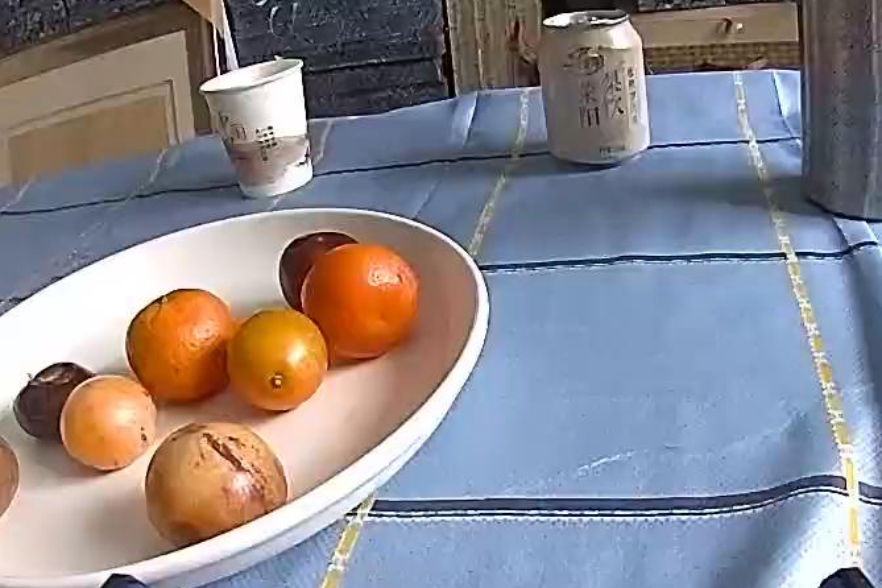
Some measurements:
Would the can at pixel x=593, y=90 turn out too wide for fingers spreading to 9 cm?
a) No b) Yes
a) No
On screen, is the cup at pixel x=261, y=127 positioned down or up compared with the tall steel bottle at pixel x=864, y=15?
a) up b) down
b) down
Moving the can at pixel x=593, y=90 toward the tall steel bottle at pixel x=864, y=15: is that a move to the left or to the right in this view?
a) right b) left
a) right
